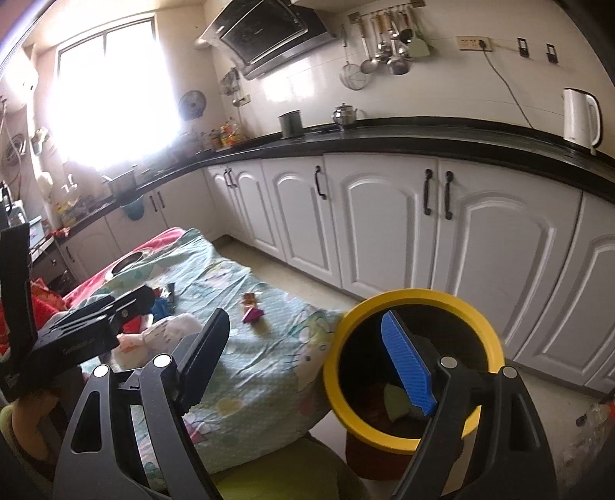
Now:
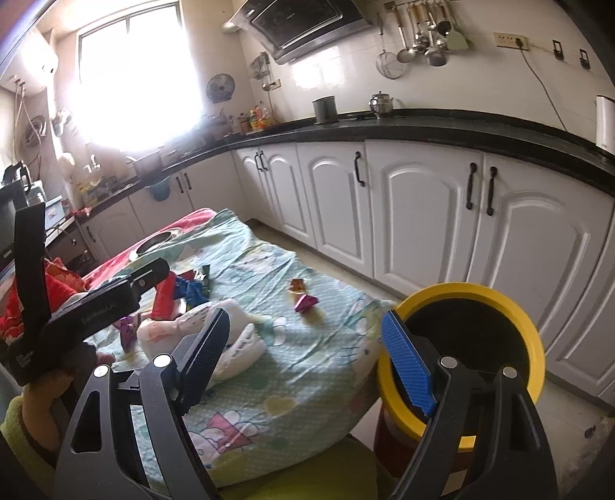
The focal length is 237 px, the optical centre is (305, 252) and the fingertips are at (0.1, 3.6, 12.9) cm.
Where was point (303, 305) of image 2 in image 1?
[250, 317]
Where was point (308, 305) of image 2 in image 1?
[256, 317]
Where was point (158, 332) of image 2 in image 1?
[127, 344]
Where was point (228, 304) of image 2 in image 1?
[185, 318]
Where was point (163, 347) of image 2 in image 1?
[132, 357]
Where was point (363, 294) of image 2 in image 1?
[307, 305]
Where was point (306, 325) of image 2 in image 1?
[254, 335]
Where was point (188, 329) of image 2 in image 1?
[152, 340]
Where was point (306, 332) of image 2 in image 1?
[253, 342]
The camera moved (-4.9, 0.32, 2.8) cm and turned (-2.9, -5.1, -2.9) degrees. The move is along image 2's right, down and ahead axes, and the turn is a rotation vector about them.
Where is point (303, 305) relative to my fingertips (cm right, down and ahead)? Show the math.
Match in image 1: (250, 317)
Lens distortion: too large to triangulate
Depth by eye ≈ 29.4 cm
Right of the camera = (x - centre x) · depth / focal length = (303 - 305) · 29.4 / 237 = -0.2 cm
Down from the camera = (y - centre y) · depth / focal length = (305 - 252) · 29.4 / 237 = 6.6 cm
Offset = (right, down, depth) - fingertips = (-0.2, 6.6, 29.4) - (0.1, 3.6, 12.9) = (-0.3, 3.0, 16.5) cm
Is that point where the fingertips would close? no
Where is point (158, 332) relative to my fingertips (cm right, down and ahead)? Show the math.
Match in image 1: (127, 344)
Lens distortion: too large to triangulate
Depth by eye ≈ 24.1 cm
Right of the camera ≈ -18.4 cm
Down from the camera ≈ 10.0 cm
Offset = (right, down, depth) - fingertips = (-18.4, 10.0, 24.1) - (0.1, 3.6, 12.9) = (-18.5, 6.4, 11.2) cm
Is that point where the fingertips would close? no
